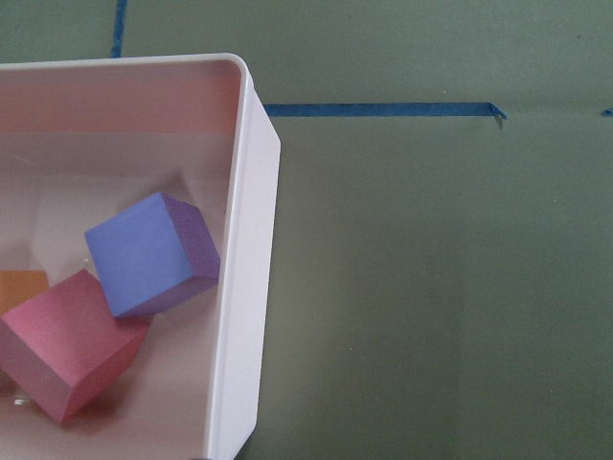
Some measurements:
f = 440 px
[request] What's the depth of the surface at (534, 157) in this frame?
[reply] 306 millimetres
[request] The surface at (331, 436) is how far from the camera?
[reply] 309 millimetres
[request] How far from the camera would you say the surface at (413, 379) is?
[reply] 304 millimetres
